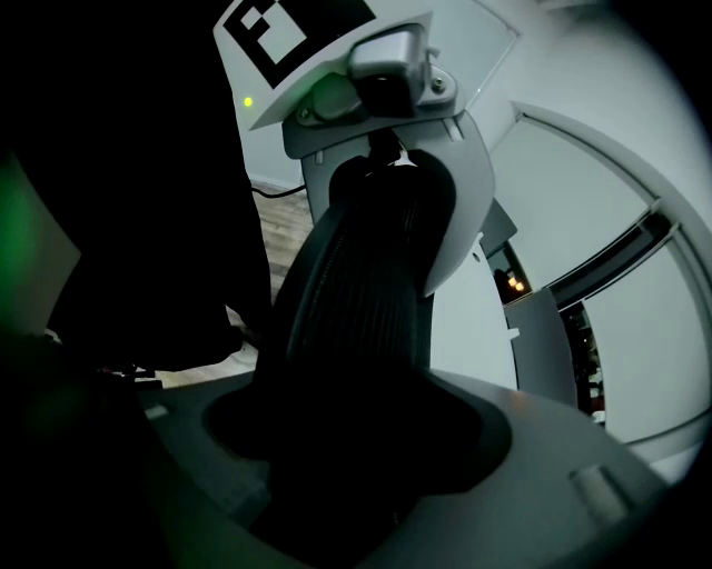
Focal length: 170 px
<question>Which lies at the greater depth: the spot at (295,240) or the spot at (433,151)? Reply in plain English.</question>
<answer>Of the spot at (295,240) and the spot at (433,151), the one farther from the camera is the spot at (295,240).</answer>
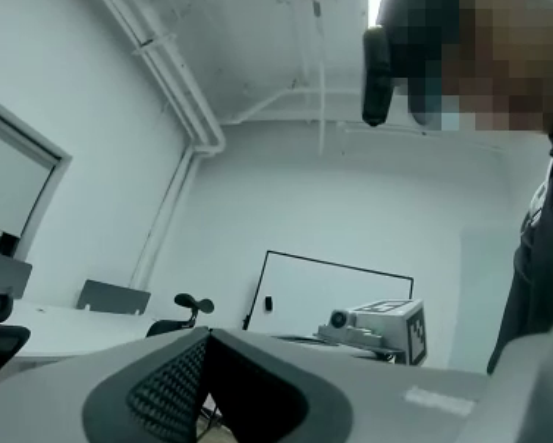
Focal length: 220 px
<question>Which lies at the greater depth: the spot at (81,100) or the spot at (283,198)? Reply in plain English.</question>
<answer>Of the spot at (81,100) and the spot at (283,198), the one farther from the camera is the spot at (283,198).</answer>
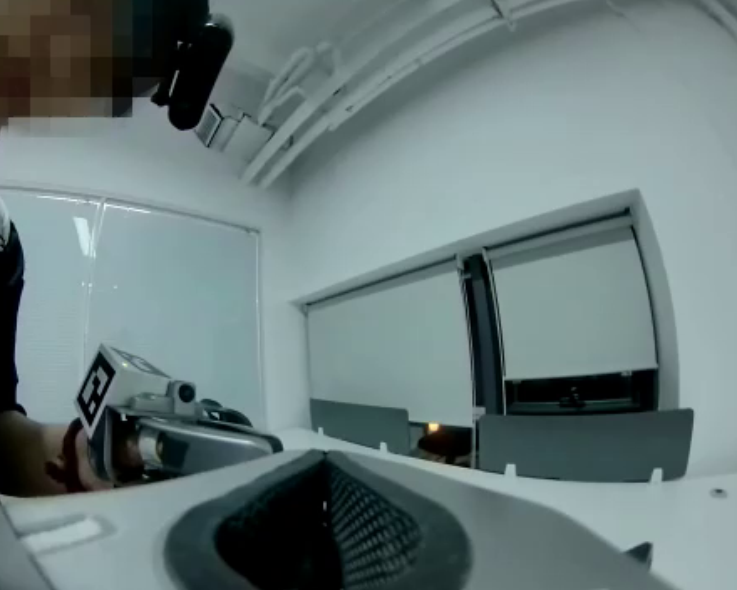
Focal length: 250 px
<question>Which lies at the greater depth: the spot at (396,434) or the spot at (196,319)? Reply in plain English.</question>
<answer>Of the spot at (396,434) and the spot at (196,319), the one farther from the camera is the spot at (196,319).</answer>
